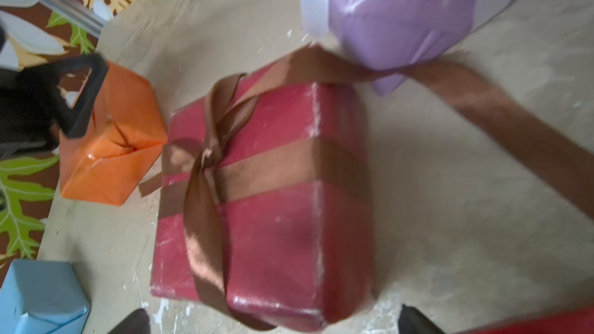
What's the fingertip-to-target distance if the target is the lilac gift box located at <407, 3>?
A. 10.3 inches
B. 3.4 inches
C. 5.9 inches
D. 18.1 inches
C.
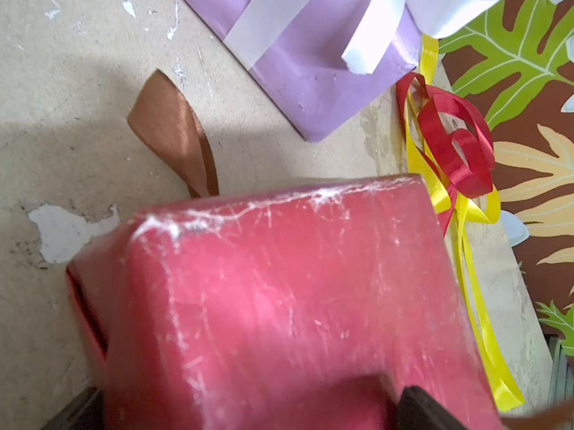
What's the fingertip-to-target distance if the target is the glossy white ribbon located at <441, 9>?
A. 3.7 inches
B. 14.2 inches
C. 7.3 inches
C.
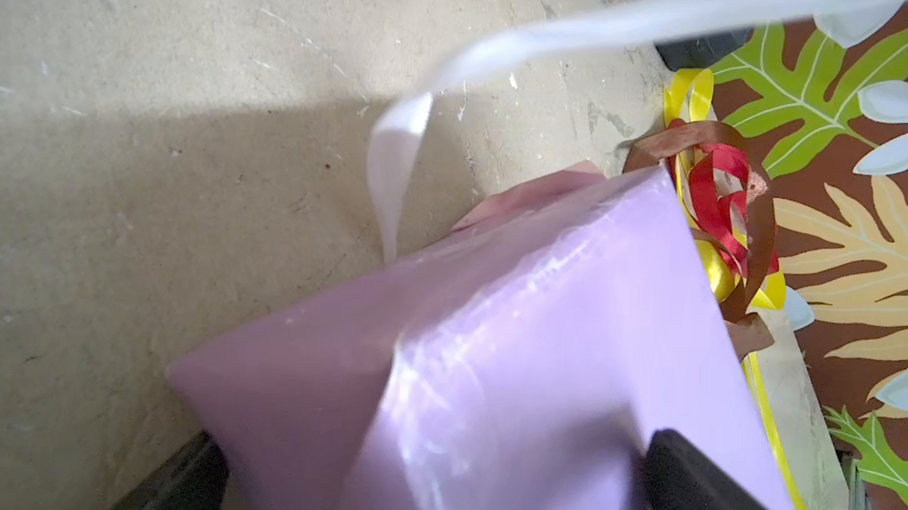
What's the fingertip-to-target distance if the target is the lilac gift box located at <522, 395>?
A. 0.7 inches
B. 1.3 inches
B.
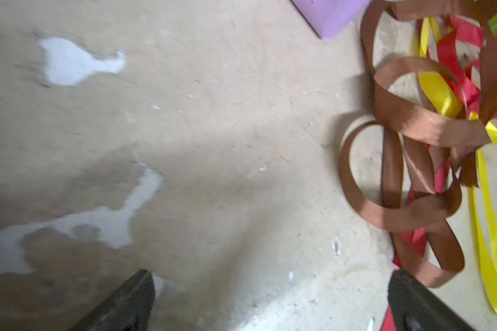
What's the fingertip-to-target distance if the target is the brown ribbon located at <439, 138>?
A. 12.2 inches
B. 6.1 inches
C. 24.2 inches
B.
